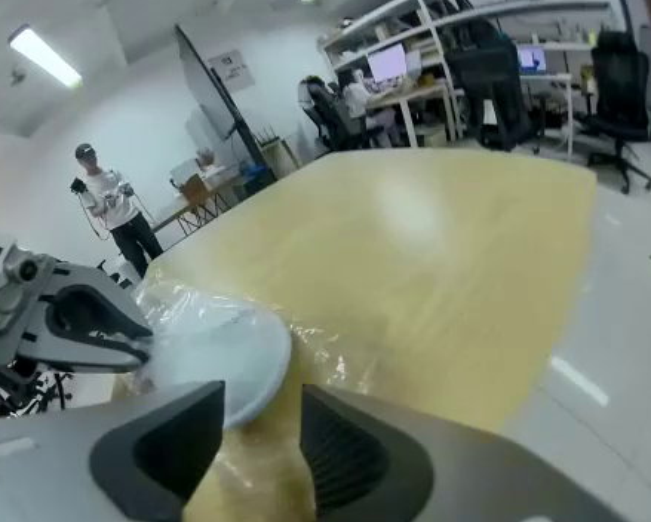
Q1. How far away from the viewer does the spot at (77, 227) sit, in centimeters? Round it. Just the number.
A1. 183

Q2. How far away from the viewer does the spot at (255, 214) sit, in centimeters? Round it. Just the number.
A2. 44

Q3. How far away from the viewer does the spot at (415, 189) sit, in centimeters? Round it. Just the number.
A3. 29

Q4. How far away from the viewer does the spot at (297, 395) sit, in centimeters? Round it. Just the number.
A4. 12

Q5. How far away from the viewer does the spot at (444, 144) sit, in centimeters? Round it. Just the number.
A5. 258

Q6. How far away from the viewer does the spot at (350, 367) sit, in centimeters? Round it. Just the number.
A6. 13

